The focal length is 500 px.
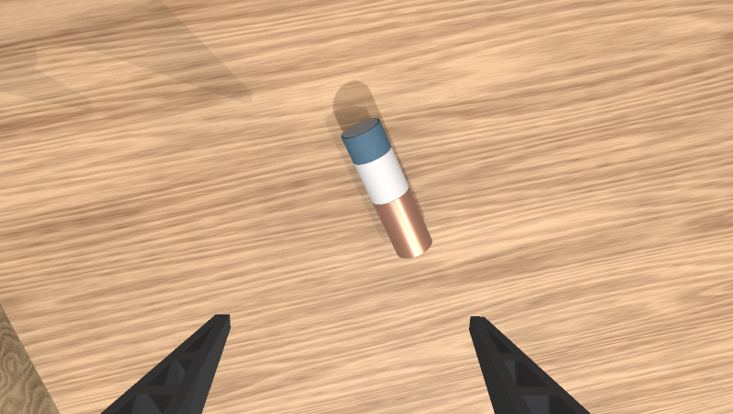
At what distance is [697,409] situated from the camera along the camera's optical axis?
0.33 meters

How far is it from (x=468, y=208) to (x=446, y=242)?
0.02 meters

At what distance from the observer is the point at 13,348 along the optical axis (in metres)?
0.25

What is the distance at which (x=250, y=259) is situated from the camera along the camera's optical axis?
0.24 m

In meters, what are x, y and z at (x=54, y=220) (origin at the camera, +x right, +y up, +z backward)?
(-0.138, -0.006, -0.219)

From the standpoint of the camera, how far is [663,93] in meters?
0.24

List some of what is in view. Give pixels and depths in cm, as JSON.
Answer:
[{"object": "battery", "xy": [387, 187], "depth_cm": 21.5}]

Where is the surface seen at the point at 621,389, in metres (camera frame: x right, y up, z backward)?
(0.158, -0.113, -0.309)

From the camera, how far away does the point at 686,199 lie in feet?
0.86

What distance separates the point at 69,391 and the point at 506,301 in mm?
232

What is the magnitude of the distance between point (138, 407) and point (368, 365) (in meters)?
0.19

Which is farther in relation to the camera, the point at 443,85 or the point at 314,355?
the point at 314,355

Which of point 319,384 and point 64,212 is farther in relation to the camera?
point 319,384

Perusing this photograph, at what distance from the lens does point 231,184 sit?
0.735 ft

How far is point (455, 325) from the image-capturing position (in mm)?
272

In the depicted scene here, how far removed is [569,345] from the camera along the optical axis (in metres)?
0.29

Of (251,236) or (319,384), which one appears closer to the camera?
(251,236)

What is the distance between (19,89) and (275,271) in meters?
0.13
